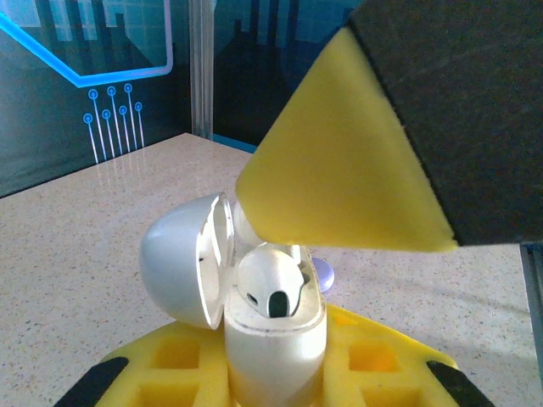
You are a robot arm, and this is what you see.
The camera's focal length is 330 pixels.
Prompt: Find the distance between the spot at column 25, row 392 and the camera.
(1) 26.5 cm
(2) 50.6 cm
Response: 1

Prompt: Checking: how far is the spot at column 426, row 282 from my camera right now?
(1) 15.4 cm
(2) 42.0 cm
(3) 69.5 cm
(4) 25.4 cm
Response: 2

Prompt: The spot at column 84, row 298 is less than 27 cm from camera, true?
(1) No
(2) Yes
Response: 1

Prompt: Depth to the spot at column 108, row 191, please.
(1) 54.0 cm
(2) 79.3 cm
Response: 1

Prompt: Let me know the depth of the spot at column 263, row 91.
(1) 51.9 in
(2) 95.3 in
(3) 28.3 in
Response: 3

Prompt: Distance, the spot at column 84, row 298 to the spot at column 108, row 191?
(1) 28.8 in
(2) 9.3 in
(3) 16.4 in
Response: 2

